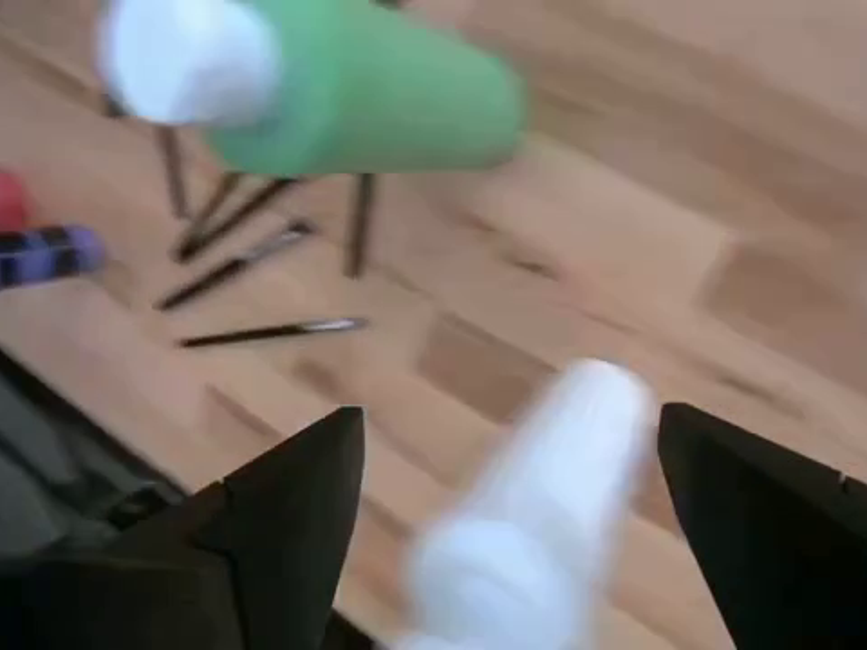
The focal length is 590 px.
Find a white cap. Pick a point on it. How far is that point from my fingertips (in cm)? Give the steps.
Where the fingertips would meet: pixel (523, 425), depth ≈ 10.9 cm
White cap: pixel (192, 56), depth ≈ 11.4 cm
Ahead = object depth - fingertip depth = 11.4 - 10.9 = 0.5 cm
Right of the fingertips ≈ -6.5 cm
Down from the fingertips ≈ -7.1 cm
Total distance = √(ahead² + right² + down²) = √(0.5² + (-6.5)² + (-7.1)²) = 9.6 cm
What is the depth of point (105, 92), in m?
0.341
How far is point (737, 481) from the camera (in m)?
0.081
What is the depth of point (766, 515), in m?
0.075
